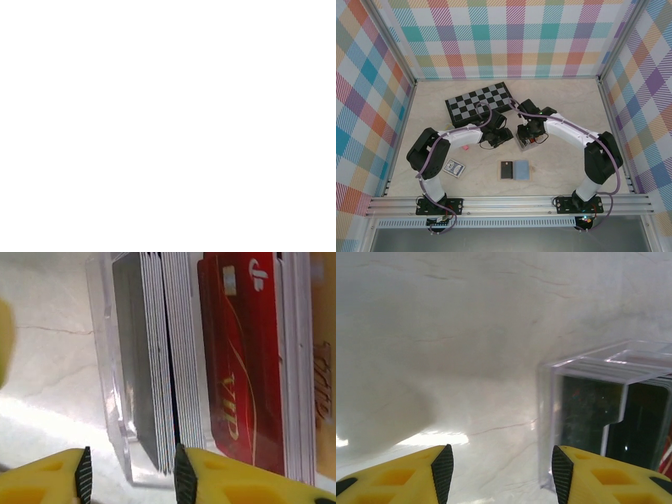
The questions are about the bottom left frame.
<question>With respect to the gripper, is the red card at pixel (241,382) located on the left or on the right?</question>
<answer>Right for the red card at pixel (241,382).</answer>
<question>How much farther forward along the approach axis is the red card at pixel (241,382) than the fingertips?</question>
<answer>3.9 centimeters along the approach axis.</answer>
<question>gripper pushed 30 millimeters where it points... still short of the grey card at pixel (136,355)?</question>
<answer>Yep.</answer>
